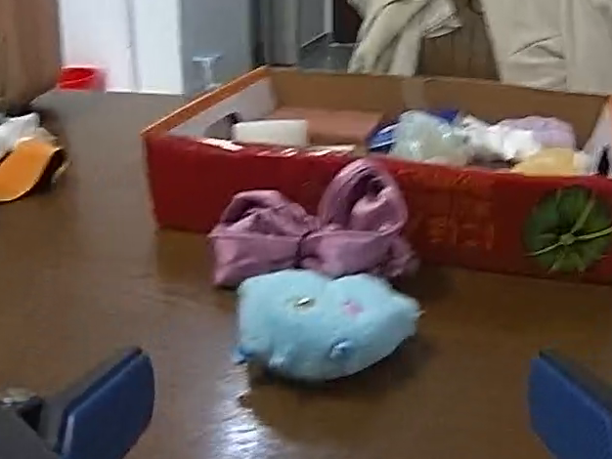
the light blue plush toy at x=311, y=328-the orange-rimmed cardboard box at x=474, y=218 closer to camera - The light blue plush toy.
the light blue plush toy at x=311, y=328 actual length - 3.3 inches.
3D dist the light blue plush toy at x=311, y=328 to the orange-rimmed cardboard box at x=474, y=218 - 5.8 inches.
